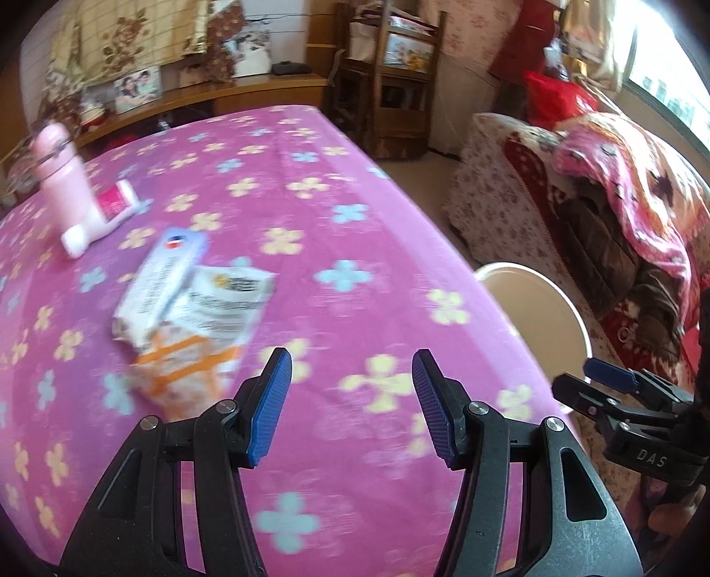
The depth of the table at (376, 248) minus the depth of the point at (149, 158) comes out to -3.6in.
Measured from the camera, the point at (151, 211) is 10.6in away.
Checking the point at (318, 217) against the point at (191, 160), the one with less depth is the point at (318, 217).
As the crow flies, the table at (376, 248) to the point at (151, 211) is 11.2in.
